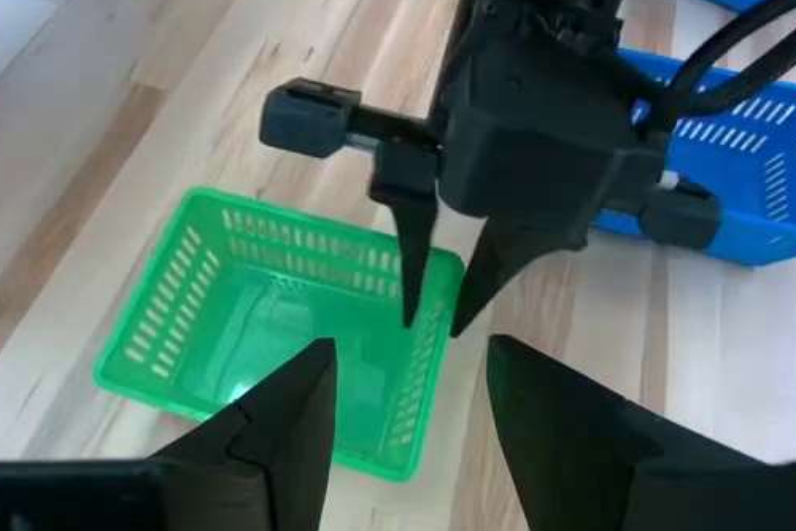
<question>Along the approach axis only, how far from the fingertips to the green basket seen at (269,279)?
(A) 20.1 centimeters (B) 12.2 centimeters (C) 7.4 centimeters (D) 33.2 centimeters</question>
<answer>(A)</answer>
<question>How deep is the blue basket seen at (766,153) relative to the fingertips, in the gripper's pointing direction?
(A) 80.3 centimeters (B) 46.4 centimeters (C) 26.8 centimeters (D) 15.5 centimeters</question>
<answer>(C)</answer>
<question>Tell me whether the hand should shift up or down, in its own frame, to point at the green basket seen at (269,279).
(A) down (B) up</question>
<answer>(A)</answer>
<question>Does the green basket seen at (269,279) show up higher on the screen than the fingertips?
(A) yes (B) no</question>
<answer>(A)</answer>
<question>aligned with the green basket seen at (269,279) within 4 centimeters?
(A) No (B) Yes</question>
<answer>(A)</answer>
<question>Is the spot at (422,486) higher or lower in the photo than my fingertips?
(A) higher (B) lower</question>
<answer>(B)</answer>
